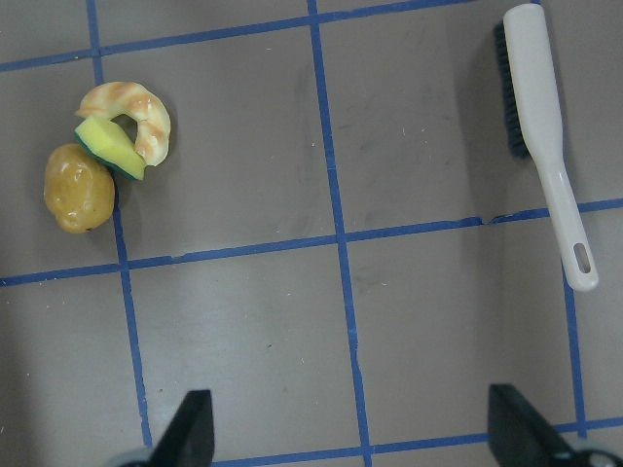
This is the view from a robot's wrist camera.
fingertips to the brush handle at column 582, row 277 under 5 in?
nope
